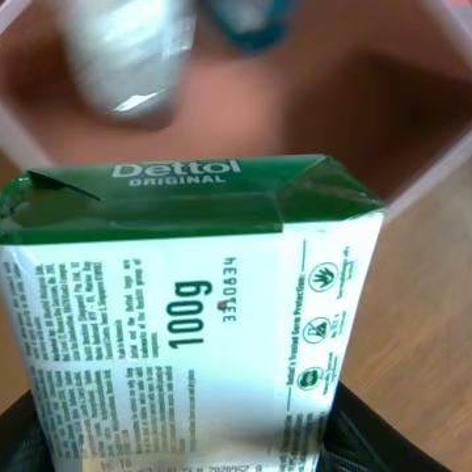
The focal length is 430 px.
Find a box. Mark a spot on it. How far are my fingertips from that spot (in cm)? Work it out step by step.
Where the fingertips would meet: at (188, 387), depth ≈ 9.5 cm
Box: at (180, 268), depth ≈ 5.5 cm
Forward = object depth - fingertip depth = 5.5 - 9.5 = -4.0 cm
Right of the fingertips ≈ -0.1 cm
Down from the fingertips ≈ -3.0 cm
Total distance = √(forward² + right² + down²) = √((-4.0)² + (-0.1)² + (-3.0)²) = 5.0 cm
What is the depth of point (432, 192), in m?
0.292
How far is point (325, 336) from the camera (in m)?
0.063
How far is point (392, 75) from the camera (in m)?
0.274
